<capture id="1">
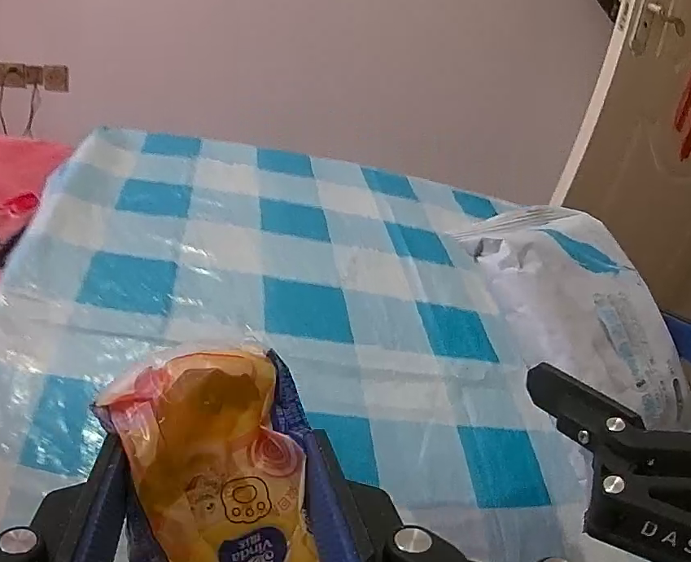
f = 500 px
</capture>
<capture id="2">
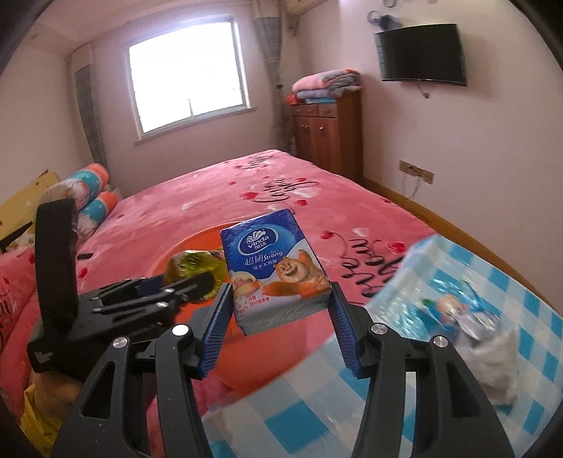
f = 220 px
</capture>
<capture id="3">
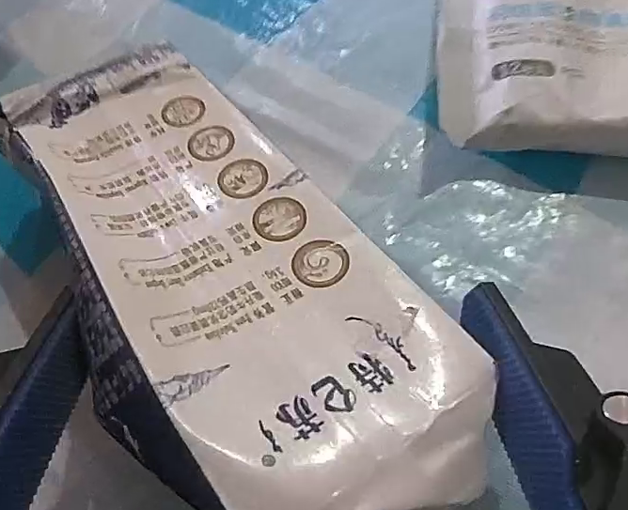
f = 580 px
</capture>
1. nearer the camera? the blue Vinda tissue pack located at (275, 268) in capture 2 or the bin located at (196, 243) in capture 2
Closer: the blue Vinda tissue pack
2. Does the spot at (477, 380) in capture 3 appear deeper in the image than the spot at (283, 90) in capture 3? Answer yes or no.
No.
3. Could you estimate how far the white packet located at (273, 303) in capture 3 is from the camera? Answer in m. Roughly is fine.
0.11 m from the camera.
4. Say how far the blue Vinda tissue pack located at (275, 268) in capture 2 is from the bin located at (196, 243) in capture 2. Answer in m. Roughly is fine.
About 0.24 m, straight-line.
